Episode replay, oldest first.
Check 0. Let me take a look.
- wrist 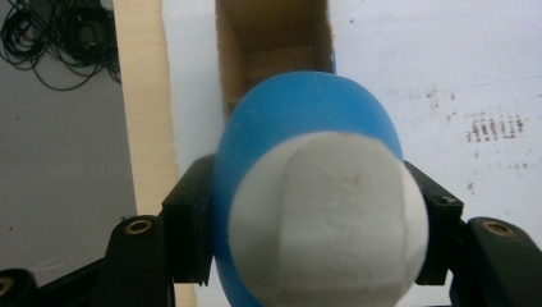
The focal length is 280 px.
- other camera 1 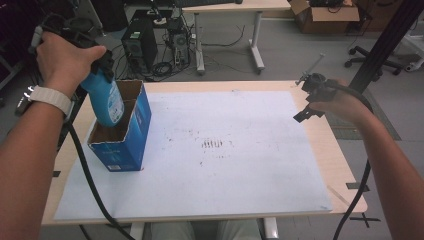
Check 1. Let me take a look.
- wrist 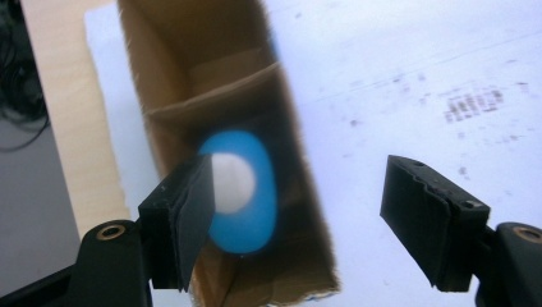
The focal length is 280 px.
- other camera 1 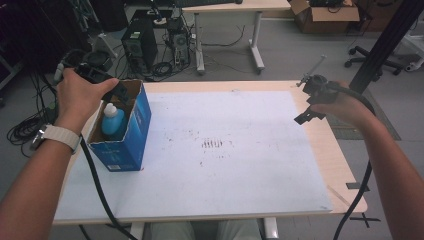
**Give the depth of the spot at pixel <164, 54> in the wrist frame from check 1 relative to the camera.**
10.5 inches or so.

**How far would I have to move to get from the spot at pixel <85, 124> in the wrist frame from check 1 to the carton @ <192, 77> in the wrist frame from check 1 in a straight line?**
Around 6.6 inches.

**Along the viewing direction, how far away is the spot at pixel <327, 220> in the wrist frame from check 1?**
About 13.3 inches from the camera.

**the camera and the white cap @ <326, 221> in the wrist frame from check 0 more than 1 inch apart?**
yes

